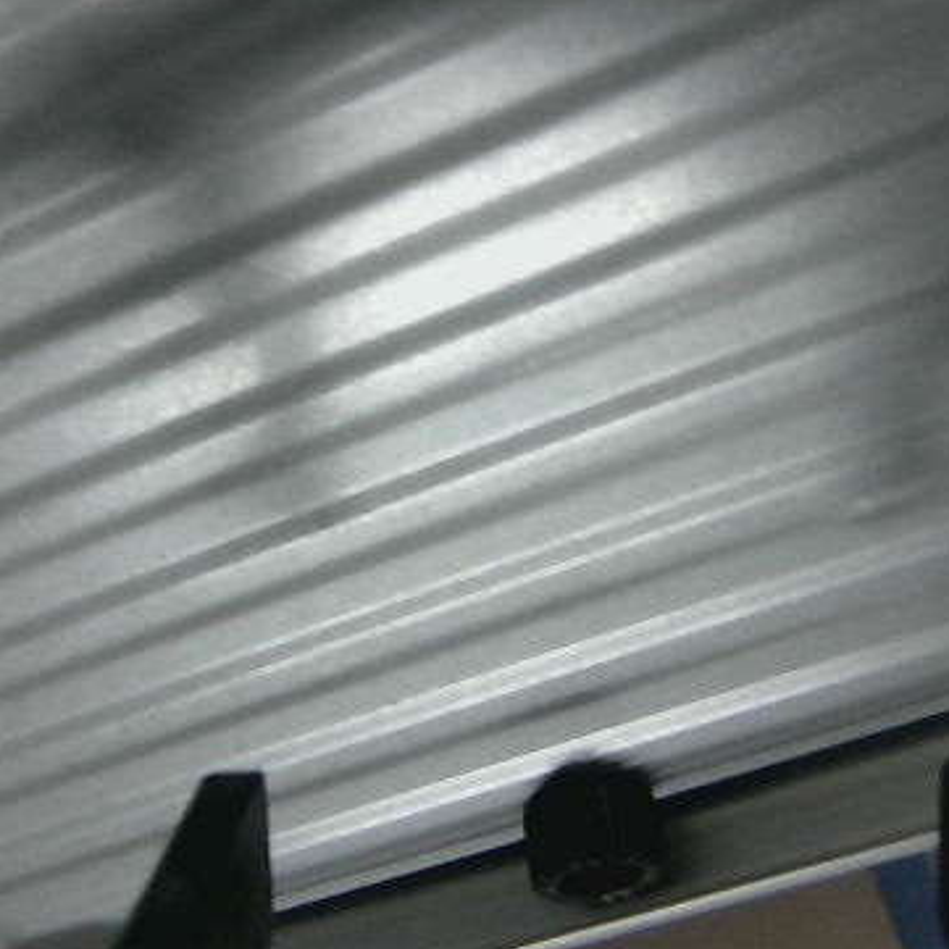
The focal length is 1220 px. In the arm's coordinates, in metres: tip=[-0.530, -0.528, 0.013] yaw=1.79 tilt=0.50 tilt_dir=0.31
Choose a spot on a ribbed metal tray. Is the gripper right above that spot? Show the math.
Ribbed metal tray: pixel (400, 274)
Where the gripper would land: (579, 676)
Gap right in the image ≈ -0.021 m
Gap up in the image ≈ 0.070 m
Image right, in the arm's axes = (cos(yaw), sin(yaw)) = (cos(1.79), sin(1.79)) = (-0.217, 0.976)
Image up, in the arm's axes = (-sin(yaw), cos(yaw)) = (-0.976, -0.217)
Move = gap right · image right + gap up · image up = -0.021 · (-0.217, 0.976) + 0.070 · (-0.976, -0.217) = (-0.064, -0.036) m
New position = tip + move = (-0.530, -0.528) + (-0.064, -0.036) = (-0.594, -0.564) m
Distance to move = √((-0.064)² + (-0.036)²) = 0.073 m
Lined up (within 0.02 m)? 0.073 ≥ 0.02, so no
